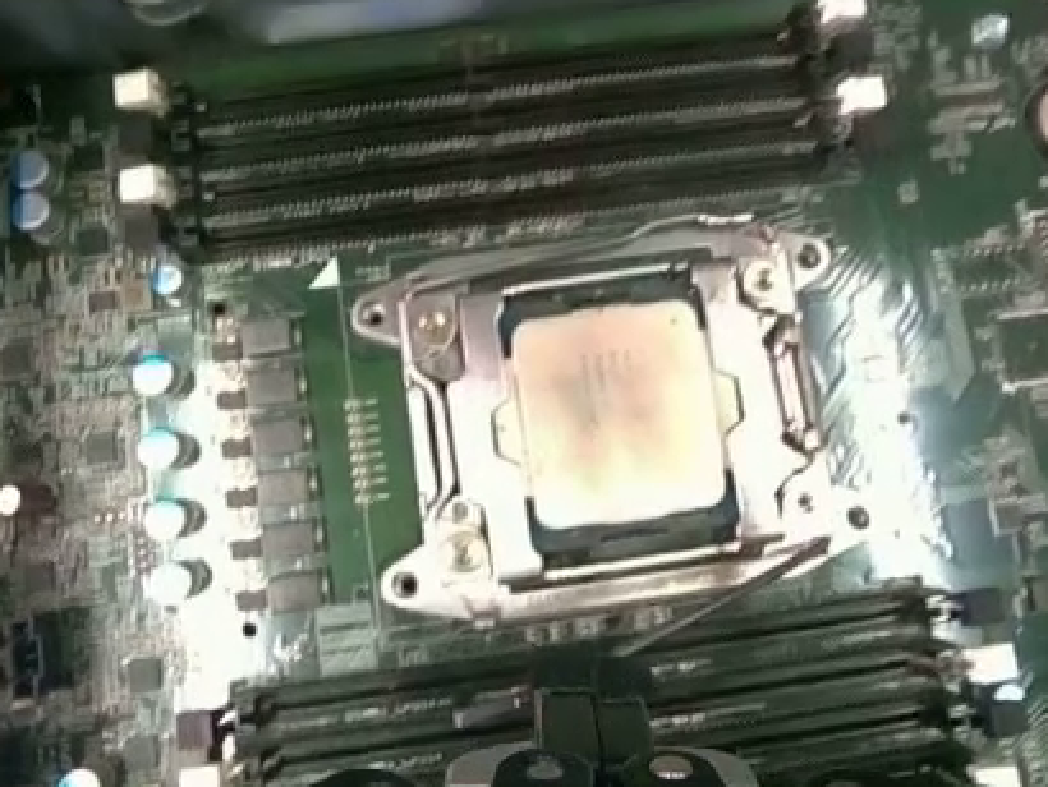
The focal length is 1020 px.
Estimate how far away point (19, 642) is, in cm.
19.4
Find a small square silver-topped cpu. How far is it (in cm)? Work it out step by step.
Pixel: (614, 382)
Edges: (603, 308), (632, 521)
Size in the image = √((632 - 603)² + (521 - 308)²) = 215 px
Real size ≈ 4.4 cm
Depth = focal length × real size / size in the image = 1020 × 4.4 / 215 = 20.9 cm
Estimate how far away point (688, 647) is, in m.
0.205
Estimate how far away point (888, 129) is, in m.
0.228
